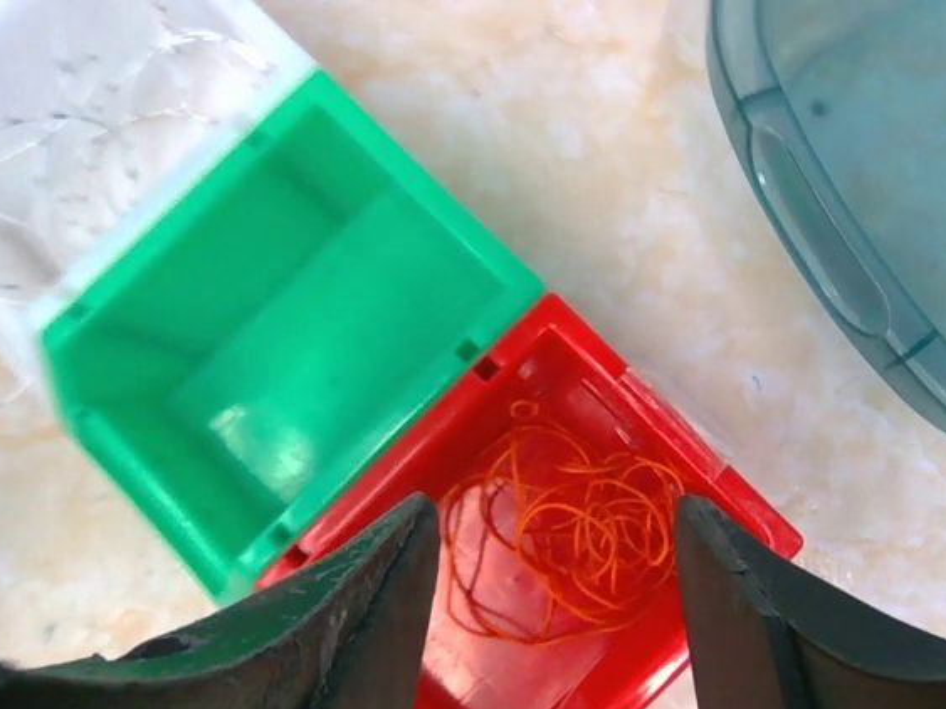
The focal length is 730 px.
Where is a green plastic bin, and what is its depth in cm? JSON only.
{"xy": [283, 323], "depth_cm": 33.2}
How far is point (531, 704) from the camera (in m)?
0.30
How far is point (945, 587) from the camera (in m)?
0.30
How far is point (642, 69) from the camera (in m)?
0.34
